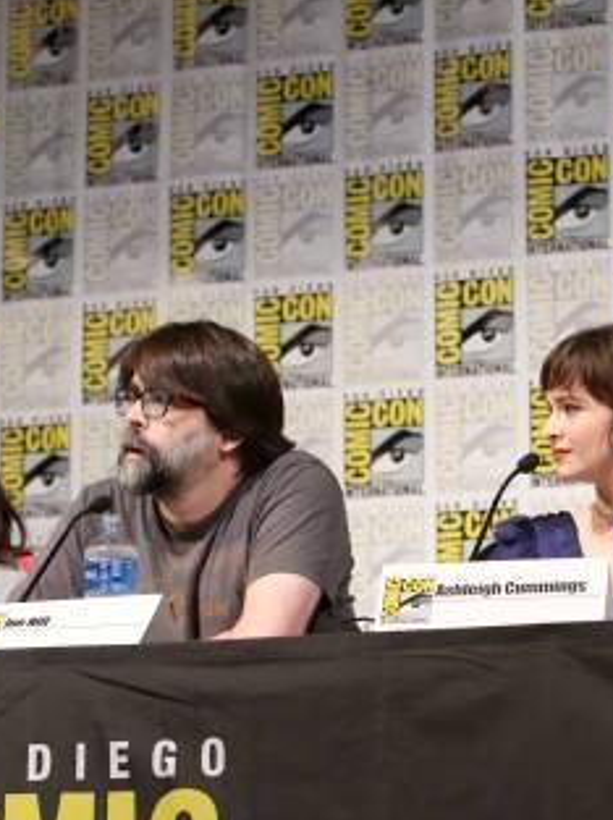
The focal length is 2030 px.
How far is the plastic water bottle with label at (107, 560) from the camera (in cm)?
303.3
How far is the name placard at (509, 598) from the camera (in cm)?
239.6
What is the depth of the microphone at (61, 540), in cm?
314.0
